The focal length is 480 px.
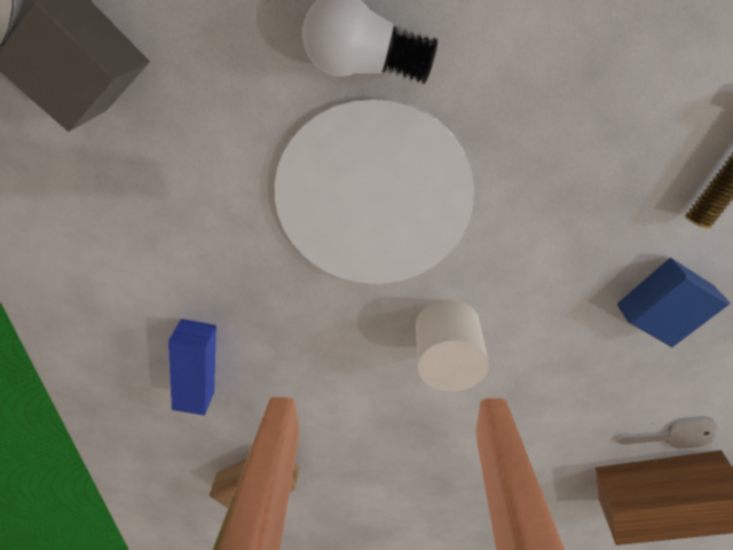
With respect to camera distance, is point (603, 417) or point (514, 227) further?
point (603, 417)

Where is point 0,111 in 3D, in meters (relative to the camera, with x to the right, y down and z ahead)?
(-0.160, -0.072, 0.211)

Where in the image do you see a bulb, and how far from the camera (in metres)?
[363, 42], 0.167 metres

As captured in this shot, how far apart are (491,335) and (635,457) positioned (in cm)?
15.0

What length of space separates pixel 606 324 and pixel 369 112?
6.71 inches

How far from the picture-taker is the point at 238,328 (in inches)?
10.82

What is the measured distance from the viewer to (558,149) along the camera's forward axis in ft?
0.69

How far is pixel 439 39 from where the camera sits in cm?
18.7

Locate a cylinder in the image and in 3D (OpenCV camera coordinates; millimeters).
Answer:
(450,346), at (40, 34, 232)

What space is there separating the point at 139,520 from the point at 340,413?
0.731 feet

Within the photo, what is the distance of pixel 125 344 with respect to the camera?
286 mm

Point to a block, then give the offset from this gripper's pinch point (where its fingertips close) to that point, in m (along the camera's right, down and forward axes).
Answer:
[671, 303], offset (0.140, -0.023, 0.105)

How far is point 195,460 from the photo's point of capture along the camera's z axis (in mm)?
347

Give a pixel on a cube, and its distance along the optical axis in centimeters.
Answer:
[70, 60], 16.8 centimeters

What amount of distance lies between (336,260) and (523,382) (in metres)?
0.14

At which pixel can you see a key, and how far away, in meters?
(678, 433), 0.302 meters

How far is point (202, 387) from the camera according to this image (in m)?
0.28

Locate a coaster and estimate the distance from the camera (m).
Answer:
(373,190), 0.219 m

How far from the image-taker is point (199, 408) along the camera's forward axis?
28.7 centimetres

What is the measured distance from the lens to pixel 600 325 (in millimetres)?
261

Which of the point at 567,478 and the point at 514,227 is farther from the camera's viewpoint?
the point at 567,478

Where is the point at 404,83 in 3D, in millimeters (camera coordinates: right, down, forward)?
(16, -78, 197)
